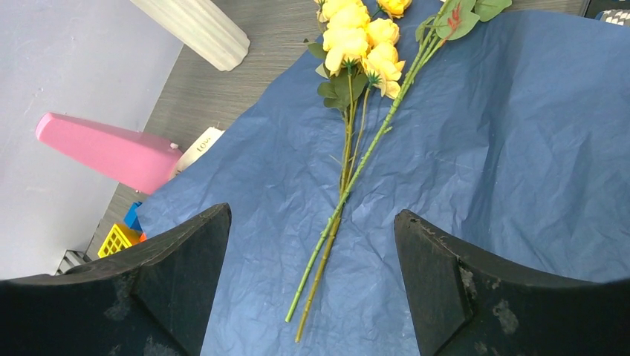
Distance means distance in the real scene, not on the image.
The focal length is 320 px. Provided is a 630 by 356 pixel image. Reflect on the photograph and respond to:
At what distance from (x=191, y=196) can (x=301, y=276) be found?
0.769 ft

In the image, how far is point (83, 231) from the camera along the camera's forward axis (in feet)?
2.390

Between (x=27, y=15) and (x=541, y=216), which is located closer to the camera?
(x=541, y=216)

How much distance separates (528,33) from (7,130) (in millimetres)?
816

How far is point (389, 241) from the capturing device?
0.332 meters

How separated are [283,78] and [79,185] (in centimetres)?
53.9

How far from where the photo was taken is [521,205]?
22.3 centimetres

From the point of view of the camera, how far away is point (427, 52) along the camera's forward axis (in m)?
0.358

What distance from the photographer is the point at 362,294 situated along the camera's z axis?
335 mm

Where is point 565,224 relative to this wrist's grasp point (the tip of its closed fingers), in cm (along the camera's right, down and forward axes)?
(15.8, 1.2, 4.8)

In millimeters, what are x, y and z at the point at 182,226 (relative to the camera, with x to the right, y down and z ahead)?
(-48, 17, 114)

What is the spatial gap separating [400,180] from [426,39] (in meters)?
0.161

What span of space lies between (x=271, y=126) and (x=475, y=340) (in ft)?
1.442

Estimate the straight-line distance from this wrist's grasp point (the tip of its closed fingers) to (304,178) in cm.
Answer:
27.1

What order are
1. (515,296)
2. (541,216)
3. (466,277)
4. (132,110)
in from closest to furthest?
(515,296) < (466,277) < (541,216) < (132,110)

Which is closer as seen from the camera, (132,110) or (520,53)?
(520,53)

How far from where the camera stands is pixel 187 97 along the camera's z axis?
642 mm

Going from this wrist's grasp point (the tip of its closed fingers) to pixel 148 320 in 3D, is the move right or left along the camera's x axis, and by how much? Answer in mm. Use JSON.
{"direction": "left", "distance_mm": 39}

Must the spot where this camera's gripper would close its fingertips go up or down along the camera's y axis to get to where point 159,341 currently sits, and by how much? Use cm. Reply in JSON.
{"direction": "down", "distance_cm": 2.7}

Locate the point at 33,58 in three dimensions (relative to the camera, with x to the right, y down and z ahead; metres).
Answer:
(-0.529, -0.224, 0.594)

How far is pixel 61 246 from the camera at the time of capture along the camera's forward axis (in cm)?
70.0

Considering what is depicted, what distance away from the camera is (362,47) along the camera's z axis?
1.222 ft

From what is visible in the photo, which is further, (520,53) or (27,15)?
(27,15)

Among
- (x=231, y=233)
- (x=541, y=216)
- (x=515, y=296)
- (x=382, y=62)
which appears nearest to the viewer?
(x=515, y=296)

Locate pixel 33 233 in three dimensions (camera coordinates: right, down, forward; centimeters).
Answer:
(-58.4, 11.2, 65.5)

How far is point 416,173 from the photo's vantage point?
0.333 metres

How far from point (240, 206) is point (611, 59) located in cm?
40.8
